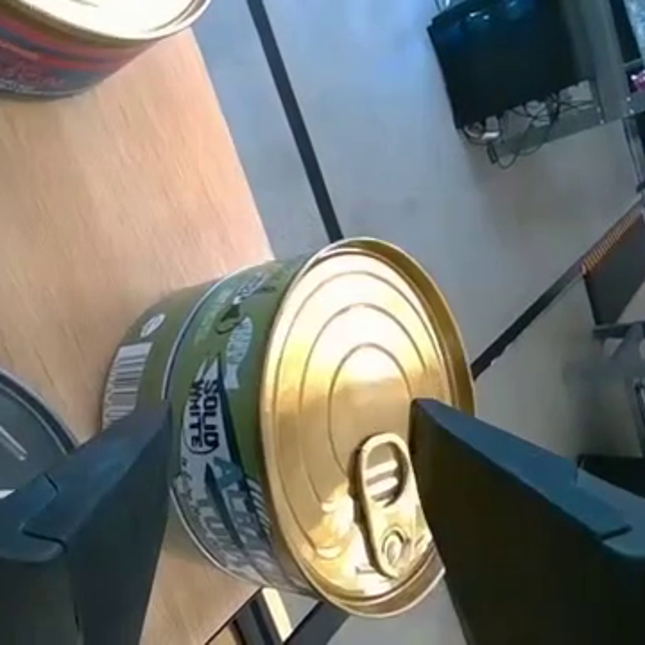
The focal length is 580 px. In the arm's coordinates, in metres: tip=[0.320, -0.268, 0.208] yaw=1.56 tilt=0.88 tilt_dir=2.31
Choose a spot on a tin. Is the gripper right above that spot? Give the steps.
Tin: at (291, 352)
Spot straight below the gripper: (262, 421)
Gap right in the picture ≈ 0.007 m
Gap up in the picture ≈ 0.015 m
Picture right, in the arm's axes = (cos(yaw), sin(yaw)) = (cos(1.56), sin(1.56)) = (0.011, 1.000)
Picture up, in the arm's axes = (-sin(yaw), cos(yaw)) = (-1.000, 0.011)
Move = gap right × picture right + gap up × picture up = 0.007 × (0.011, 1.000) + 0.015 × (-1.000, 0.011) = (-0.015, 0.007) m
New position = tip + move = (0.320, -0.268) + (-0.015, 0.007) = (0.305, -0.261) m
Length of the move = √((-0.015)² + 0.007²) = 0.017 m
Lined up (within 0.02 m)? 0.017 < 0.02, so yes
